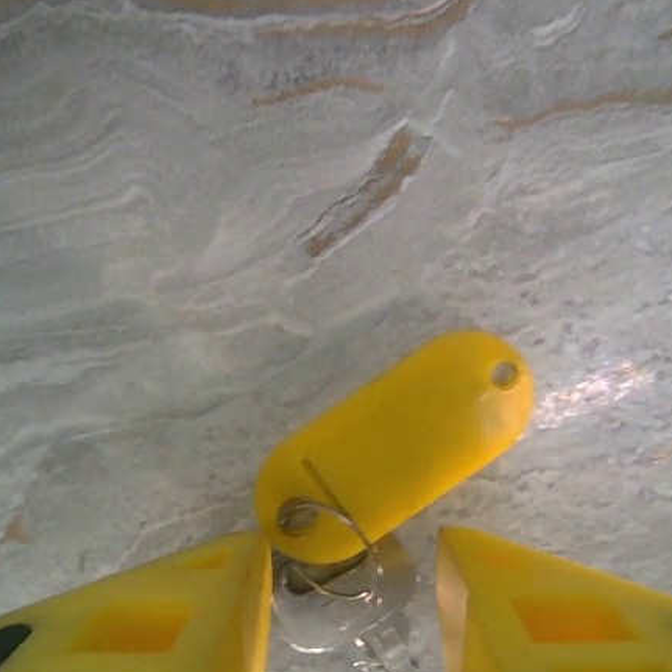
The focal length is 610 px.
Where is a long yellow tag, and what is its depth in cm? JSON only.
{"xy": [396, 443], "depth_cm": 9.2}
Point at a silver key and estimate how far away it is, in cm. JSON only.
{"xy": [337, 610], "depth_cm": 10.1}
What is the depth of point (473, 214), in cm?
9.2
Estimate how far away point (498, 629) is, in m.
0.063
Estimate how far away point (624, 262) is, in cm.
9.6
